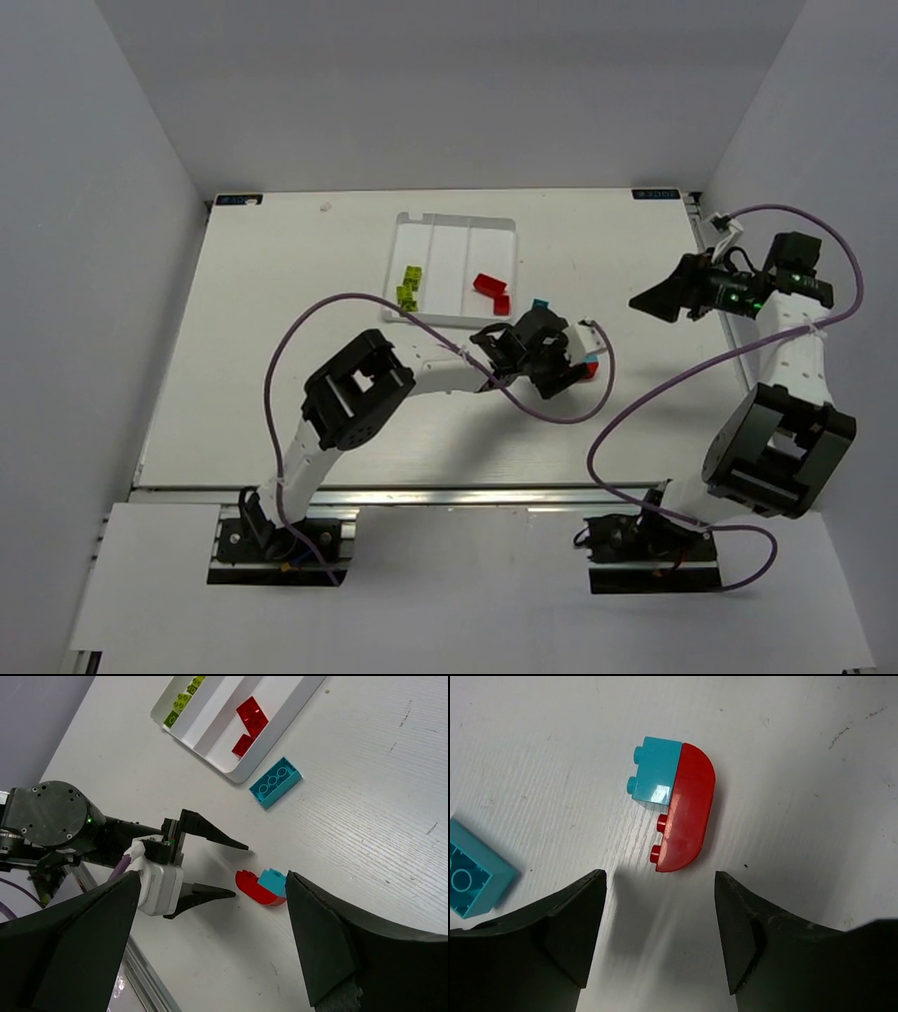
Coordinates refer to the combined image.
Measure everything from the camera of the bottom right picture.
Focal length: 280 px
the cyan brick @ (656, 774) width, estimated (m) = 0.020
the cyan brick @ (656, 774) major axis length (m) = 0.032
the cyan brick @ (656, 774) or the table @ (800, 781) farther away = table
